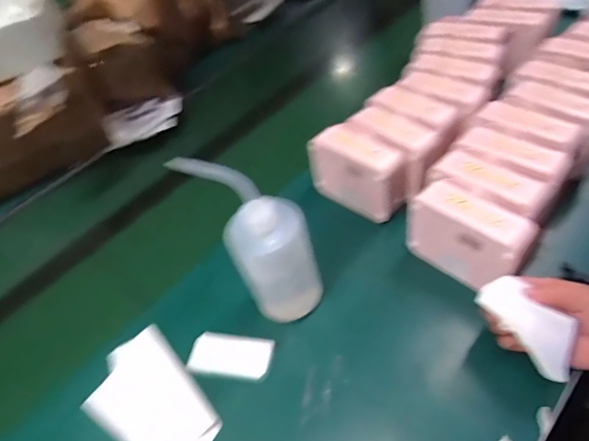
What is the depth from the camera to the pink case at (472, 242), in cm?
48.4
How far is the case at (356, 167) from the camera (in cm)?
58.3
